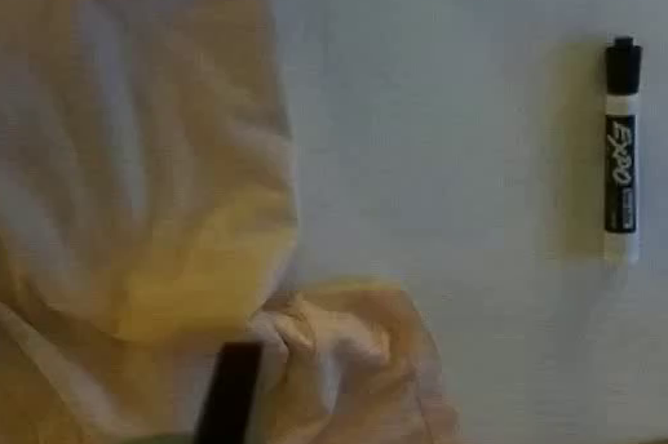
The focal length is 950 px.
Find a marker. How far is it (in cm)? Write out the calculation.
Position in the image: (623, 60)
Endpoints: (621, 262), (623, 38)
Size in the image = sqrt((623 - 621)^2 + (262 - 38)^2) = 224 px
Real size ≈ 12.6 cm
Distance from the camera = focal length * real size / size in the image = 950 * 12.6 / 224 = 53.4 cm
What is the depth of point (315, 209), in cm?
49.9
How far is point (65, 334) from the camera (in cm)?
49.9
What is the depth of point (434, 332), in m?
0.535
